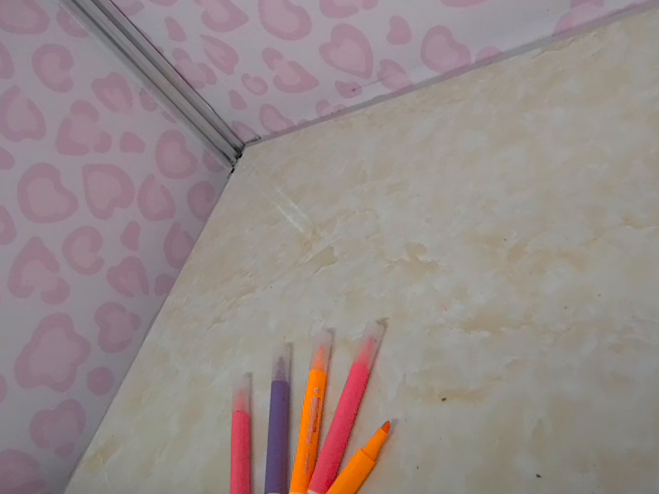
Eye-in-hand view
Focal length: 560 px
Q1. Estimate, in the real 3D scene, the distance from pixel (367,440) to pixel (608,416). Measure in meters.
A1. 0.168 m

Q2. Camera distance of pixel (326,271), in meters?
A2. 0.556 m

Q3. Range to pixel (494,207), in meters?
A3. 0.462 m

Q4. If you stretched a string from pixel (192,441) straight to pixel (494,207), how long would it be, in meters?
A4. 0.343 m

